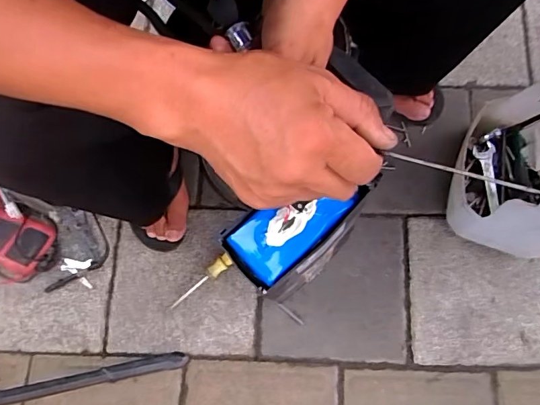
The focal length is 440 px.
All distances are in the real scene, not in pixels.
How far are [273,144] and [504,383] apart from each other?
63.6 cm

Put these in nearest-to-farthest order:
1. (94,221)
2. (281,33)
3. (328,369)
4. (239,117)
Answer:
1. (239,117)
2. (281,33)
3. (328,369)
4. (94,221)

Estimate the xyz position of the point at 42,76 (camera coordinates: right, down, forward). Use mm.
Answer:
(-138, -77, 279)

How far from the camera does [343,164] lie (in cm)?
27.3

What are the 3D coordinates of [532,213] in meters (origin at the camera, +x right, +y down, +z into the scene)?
(0.337, 0.015, 0.532)

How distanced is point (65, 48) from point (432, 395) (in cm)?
68.5

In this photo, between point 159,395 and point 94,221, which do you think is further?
point 94,221

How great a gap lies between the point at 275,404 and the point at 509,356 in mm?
381

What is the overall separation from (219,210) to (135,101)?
1.710 ft

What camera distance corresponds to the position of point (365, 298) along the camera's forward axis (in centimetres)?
72.6

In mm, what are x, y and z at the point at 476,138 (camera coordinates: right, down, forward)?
(362, -113, 736)

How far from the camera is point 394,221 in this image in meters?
0.741

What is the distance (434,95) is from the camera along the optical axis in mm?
766

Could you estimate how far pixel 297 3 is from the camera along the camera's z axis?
1.111 ft

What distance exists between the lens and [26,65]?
27.7cm

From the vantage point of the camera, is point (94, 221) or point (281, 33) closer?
point (281, 33)

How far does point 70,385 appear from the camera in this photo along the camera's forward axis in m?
0.631

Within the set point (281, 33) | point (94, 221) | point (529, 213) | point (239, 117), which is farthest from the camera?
point (94, 221)

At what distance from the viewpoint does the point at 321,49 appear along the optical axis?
14.14 inches

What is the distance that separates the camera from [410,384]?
0.685m

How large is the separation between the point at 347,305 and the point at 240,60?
53.9 cm

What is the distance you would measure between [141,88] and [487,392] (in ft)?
2.266

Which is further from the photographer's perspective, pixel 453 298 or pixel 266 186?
pixel 453 298
